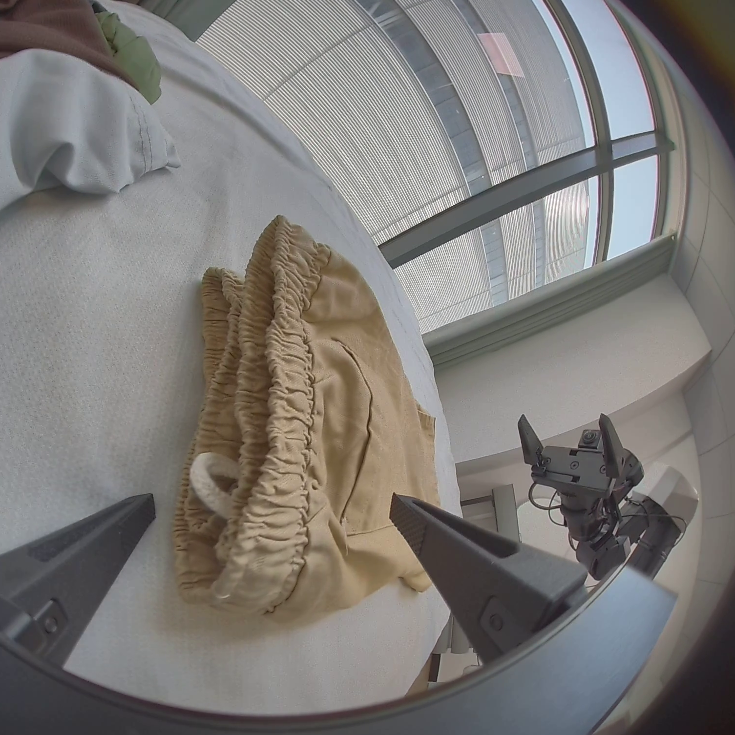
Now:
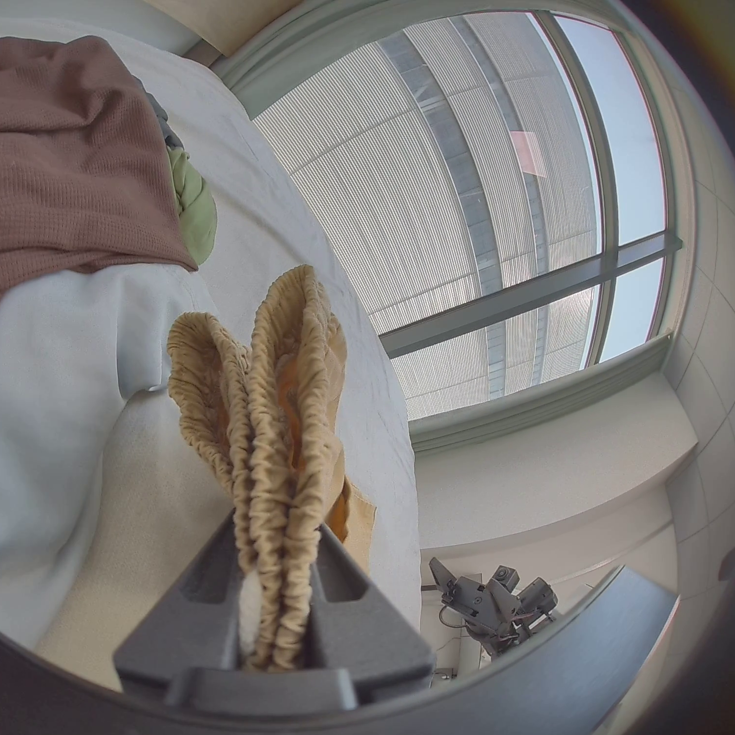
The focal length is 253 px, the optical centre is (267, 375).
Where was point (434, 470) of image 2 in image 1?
[452, 382]
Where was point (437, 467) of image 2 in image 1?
[455, 379]
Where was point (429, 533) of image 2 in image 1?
[457, 447]
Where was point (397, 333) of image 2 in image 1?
[391, 244]
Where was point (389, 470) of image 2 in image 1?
[415, 373]
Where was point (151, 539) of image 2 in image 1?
[79, 423]
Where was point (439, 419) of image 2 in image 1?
[451, 330]
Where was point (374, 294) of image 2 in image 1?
[363, 202]
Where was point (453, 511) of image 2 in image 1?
[477, 423]
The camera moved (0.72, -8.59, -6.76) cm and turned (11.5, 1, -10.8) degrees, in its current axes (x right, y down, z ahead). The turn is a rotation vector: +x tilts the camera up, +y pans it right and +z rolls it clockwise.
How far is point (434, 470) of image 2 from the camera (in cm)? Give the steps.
In image 1: (452, 382)
Lens distortion: too large to triangulate
Depth ~ 170.5 cm
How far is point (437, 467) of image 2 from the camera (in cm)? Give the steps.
In image 1: (455, 379)
Lens distortion: too large to triangulate
Depth ~ 169.9 cm
